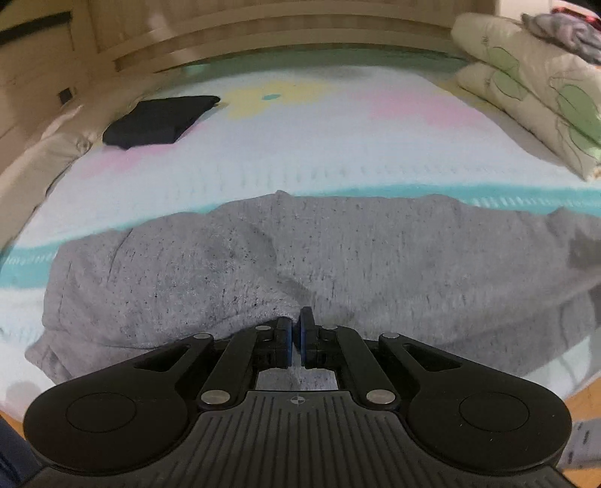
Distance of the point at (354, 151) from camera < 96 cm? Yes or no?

yes

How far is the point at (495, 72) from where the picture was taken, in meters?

0.490 m

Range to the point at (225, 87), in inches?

27.2 in

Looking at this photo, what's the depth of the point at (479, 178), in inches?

13.1 in

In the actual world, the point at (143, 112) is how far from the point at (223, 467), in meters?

0.727 m

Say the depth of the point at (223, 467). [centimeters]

3.9 cm

